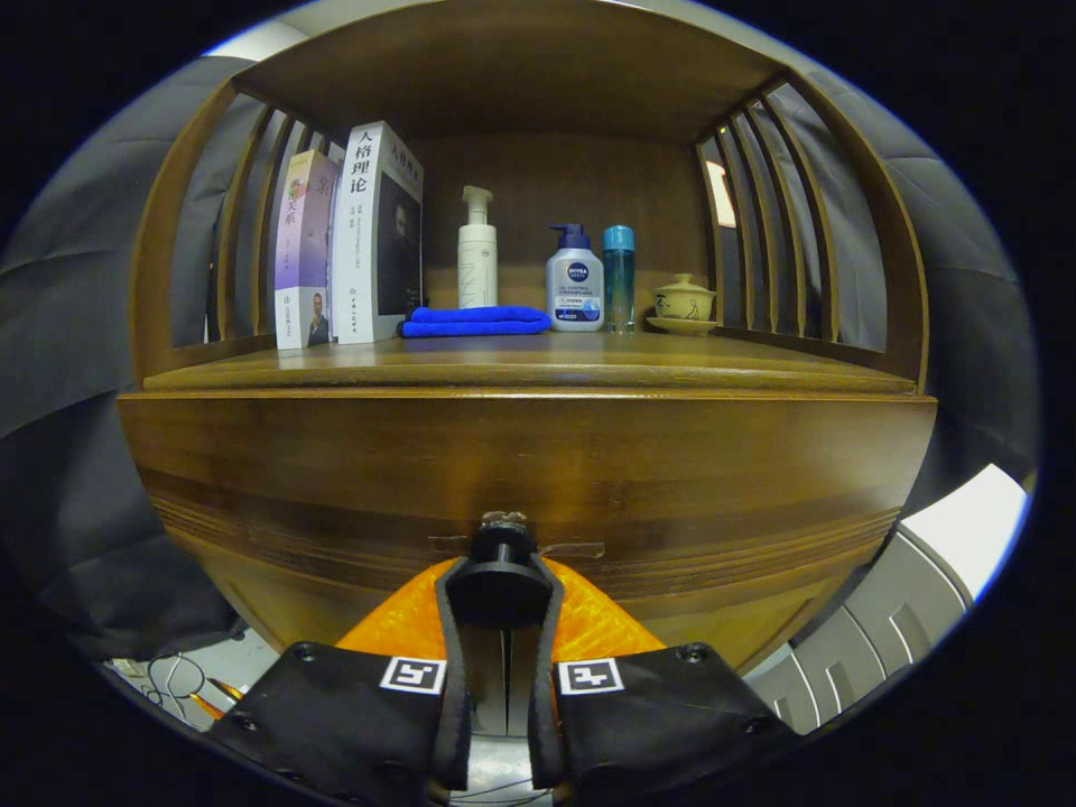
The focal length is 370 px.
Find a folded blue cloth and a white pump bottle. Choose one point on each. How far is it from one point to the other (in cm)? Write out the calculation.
Folded blue cloth: at (474, 322), depth ≈ 32.4 cm
White pump bottle: at (476, 250), depth ≈ 35.2 cm
Gap across the image ≈ 10.4 cm
Depth gap = 35.2 - 32.4 = 2.8 cm
Distance = √(gap across the image² + depth gap²) = √(10.4² + 2.8²) = 10.8 cm
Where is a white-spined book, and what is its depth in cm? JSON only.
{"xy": [374, 232], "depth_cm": 27.0}
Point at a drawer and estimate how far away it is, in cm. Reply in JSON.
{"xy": [678, 526], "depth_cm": 15.5}
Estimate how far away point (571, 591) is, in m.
0.115
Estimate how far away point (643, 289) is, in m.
0.444
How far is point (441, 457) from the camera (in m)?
0.152
